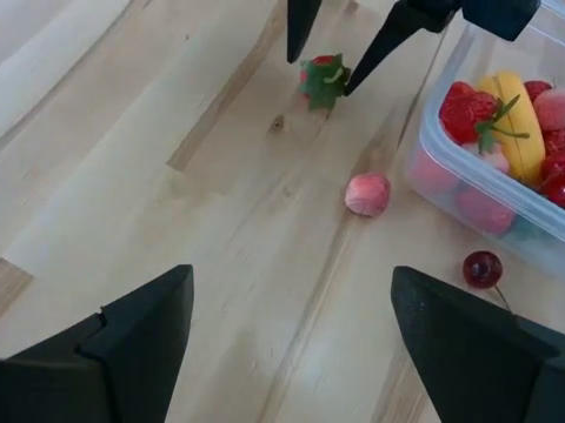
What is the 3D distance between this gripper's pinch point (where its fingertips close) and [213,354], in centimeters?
11.8

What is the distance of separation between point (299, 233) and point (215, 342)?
3.25 inches

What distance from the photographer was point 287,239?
23.8 centimetres

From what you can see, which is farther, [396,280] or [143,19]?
[143,19]

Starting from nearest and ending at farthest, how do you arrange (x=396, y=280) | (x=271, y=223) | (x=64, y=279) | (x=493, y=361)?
1. (x=493, y=361)
2. (x=396, y=280)
3. (x=64, y=279)
4. (x=271, y=223)

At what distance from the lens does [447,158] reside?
0.676ft

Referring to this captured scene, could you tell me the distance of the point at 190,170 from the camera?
9.53 inches

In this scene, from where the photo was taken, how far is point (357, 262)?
241 mm

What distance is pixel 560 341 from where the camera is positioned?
0.221 feet

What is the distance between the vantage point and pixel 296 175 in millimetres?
257

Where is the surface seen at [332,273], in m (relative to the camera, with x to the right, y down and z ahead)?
(0.030, 0.038, 0.236)

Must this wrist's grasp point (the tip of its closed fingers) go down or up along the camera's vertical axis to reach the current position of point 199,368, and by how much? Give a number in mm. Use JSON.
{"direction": "down", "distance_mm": 64}

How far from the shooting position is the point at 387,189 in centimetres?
24.4

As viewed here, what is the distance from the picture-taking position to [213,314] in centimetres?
21.2

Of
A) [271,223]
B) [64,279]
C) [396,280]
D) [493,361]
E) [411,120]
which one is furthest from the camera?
[411,120]

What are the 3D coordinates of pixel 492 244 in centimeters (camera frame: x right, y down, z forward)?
(14.3, 2.3, 26.7)

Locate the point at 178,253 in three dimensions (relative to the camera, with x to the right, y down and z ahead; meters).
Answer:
(-0.061, 0.025, 0.221)

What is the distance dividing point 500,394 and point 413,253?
0.190 meters

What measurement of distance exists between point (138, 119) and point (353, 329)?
0.627 feet

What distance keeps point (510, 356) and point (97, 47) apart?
0.297m

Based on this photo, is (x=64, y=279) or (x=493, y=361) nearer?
(x=493, y=361)

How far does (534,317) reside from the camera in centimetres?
25.2

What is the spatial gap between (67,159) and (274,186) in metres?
0.131

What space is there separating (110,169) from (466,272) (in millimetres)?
231

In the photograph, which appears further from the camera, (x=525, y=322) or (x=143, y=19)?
(x=143, y=19)

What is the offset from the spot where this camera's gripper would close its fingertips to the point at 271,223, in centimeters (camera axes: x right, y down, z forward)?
(-1.1, -1.3, 13.0)

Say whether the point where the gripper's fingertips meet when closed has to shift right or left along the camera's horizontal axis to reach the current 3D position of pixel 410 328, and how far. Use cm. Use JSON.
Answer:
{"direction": "right", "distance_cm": 2.9}
